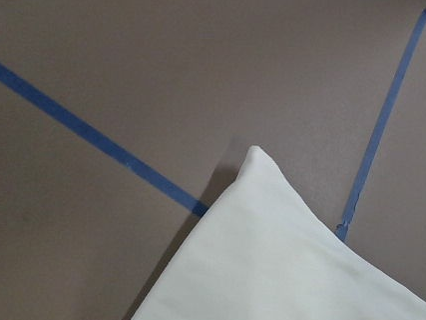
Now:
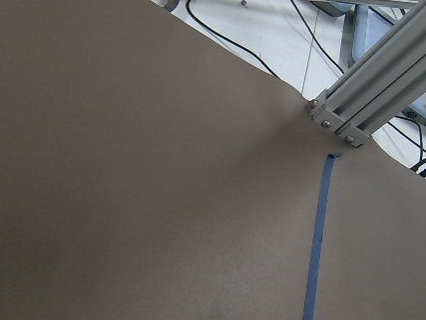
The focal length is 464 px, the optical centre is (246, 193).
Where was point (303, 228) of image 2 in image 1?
[388, 62]
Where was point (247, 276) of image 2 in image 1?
[331, 83]
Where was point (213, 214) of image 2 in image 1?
[311, 28]
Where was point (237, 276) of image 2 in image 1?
[323, 81]
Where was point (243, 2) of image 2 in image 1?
out of view
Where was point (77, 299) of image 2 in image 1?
[196, 57]
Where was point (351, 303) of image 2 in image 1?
[418, 133]
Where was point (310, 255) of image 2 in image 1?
[390, 85]
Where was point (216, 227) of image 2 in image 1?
[312, 39]
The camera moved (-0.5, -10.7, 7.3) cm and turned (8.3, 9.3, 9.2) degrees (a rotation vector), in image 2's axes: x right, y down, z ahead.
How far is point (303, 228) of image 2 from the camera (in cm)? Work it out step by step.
Same point in image 1: (388, 62)
Lens distortion: small
Without the rotation = (388, 62) rotated by (-8.3, -9.3, -9.2) degrees = (290, 121)
Parallax in y = 121 - 228 = -107 px
Pixels from centre = 121 - 193 = -72 px
Depth = (focal length · move down - pixels from centre · move ahead) / parallax = (464 · (-10.7) - (-72) · 7.3) / (-107) = (-4964.8 - (-525.6)) / (-107) = -4439.2 / (-107) = 41.5 cm
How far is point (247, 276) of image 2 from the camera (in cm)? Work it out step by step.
Same point in image 1: (331, 83)
Lens distortion: small
Without the rotation = (331, 83) rotated by (-8.3, -9.3, -9.2) degrees = (241, 147)
Parallax in y = 147 - 276 = -129 px
Pixels from centre = 147 - 193 = -46 px
Depth = (focal length · move down - pixels from centre · move ahead) / parallax = (464 · (-10.7) - (-46) · 7.3) / (-129) = (-4964.8 - (-335.8)) / (-129) = -4629 / (-129) = 35.9 cm
